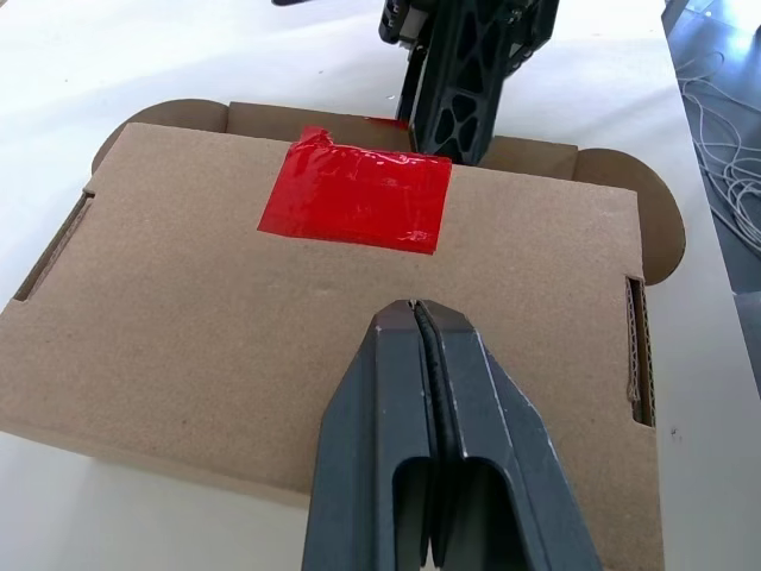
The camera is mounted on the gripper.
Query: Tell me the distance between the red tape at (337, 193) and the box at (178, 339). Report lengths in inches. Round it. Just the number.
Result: 2
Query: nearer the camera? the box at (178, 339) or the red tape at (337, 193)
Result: box
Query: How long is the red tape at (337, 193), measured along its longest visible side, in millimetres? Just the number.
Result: 45
